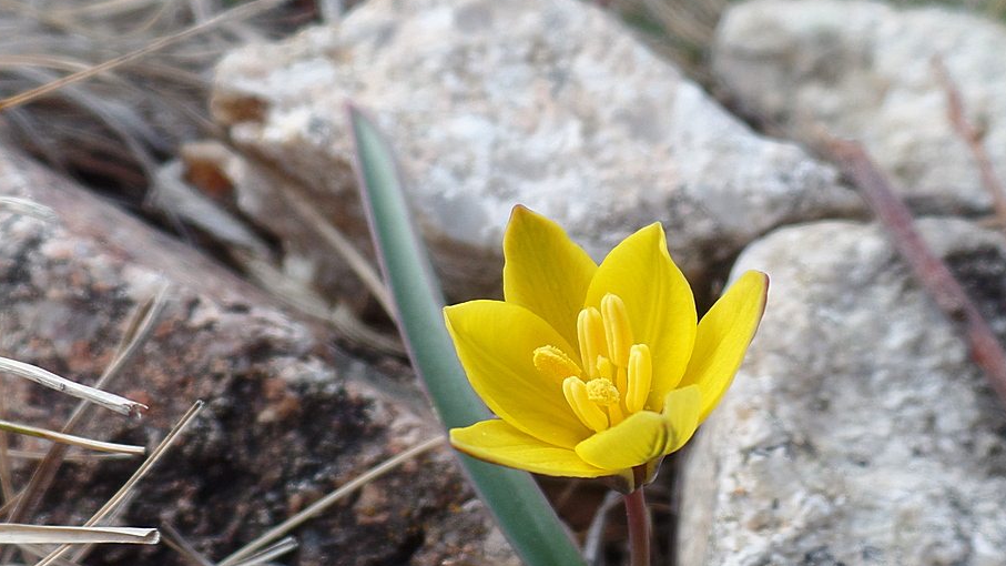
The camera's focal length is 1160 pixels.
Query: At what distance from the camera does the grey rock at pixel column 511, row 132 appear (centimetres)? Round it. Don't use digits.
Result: nineteen centimetres
